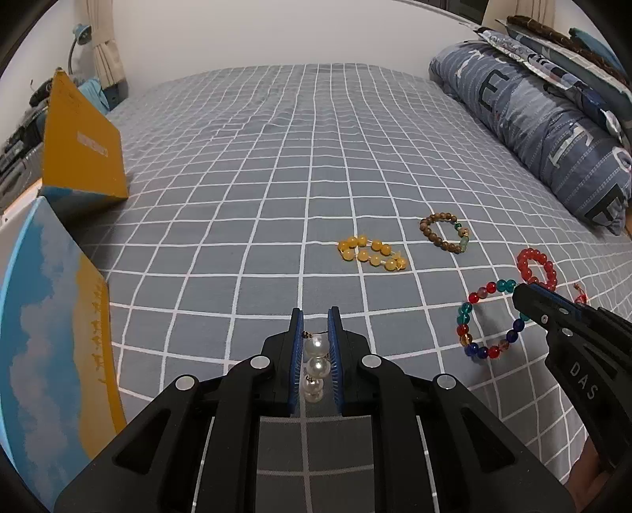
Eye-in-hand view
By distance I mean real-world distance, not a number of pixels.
est. distance the point at (224, 64) to the point at (221, 385)	1130mm.
depth at the point at (363, 123)	466mm.
z offset the point at (448, 338) from the point at (221, 385)	98mm.
